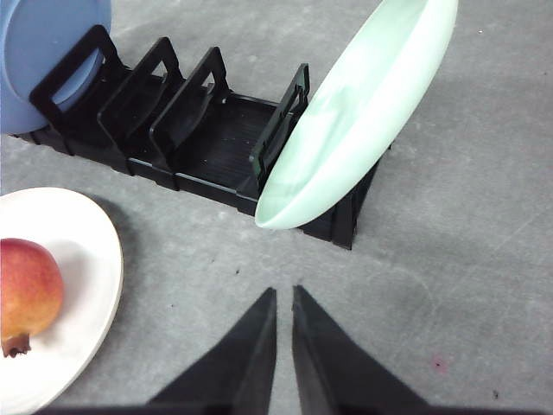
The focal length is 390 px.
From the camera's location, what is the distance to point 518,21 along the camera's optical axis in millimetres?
416

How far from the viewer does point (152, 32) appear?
0.50 m

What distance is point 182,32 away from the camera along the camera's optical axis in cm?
48.8

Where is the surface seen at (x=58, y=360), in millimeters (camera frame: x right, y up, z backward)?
(-171, -117, -297)

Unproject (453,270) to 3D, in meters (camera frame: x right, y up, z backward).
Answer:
(0.126, -0.048, -0.293)

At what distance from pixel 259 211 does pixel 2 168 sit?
12.24 inches

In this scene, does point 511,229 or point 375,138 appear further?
point 511,229

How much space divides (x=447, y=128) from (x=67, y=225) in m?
0.35

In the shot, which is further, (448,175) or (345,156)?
(448,175)

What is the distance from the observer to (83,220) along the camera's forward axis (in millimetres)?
347

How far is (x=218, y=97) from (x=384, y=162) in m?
0.17

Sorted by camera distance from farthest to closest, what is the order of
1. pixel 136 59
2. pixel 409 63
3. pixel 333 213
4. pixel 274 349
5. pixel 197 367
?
pixel 136 59
pixel 333 213
pixel 409 63
pixel 274 349
pixel 197 367

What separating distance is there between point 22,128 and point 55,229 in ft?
0.33

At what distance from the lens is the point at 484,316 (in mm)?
273

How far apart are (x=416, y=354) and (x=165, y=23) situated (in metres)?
0.47

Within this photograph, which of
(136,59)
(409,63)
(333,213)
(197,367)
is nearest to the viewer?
(197,367)

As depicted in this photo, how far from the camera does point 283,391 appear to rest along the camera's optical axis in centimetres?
26.7

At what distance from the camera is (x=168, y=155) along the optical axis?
0.34 meters

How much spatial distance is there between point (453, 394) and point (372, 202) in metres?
0.15

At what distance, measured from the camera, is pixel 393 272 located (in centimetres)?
29.8

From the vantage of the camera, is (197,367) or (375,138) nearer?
(197,367)

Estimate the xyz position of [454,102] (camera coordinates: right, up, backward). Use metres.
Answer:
(0.162, 0.099, -0.372)

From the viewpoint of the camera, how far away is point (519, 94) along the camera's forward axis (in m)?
0.37
